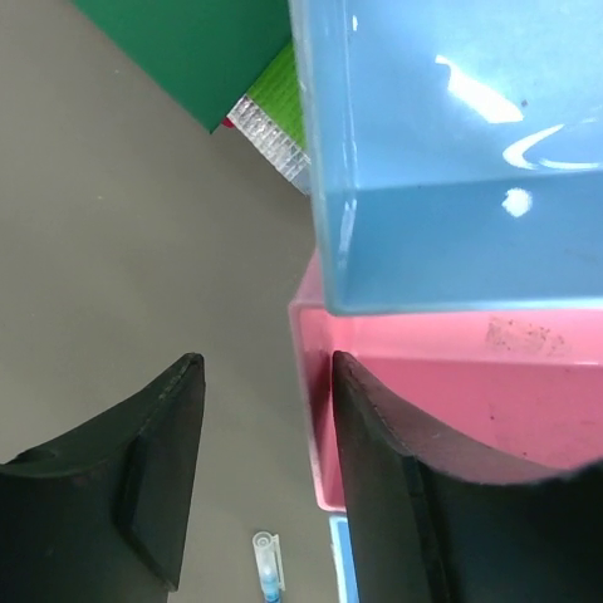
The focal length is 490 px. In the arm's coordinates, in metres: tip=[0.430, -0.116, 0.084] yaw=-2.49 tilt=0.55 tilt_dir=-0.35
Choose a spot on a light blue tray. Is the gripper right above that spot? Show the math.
Light blue tray: pixel (484, 131)
Spot straight below the gripper: (316, 289)
Gap right in the image ≈ 0.053 m
Gap up in the image ≈ 0.066 m
Image right, in the arm's axes = (cos(yaw), sin(yaw)) = (cos(-2.49), sin(-2.49)) = (-0.795, -0.606)
Image up, in the arm's axes = (-sin(yaw), cos(yaw)) = (0.606, -0.795)
Move = gap right · image right + gap up · image up = 0.053 · (-0.795, -0.606) + 0.066 · (0.606, -0.795) = (-0.002, -0.085) m
Target = tip + move = (0.430, -0.116) + (-0.002, -0.085) = (0.428, -0.201) m
Length of the move = √((-0.002)² + (-0.085)²) = 0.085 m
Lined up (within 0.02 m)? 0.085 ≥ 0.02, so no
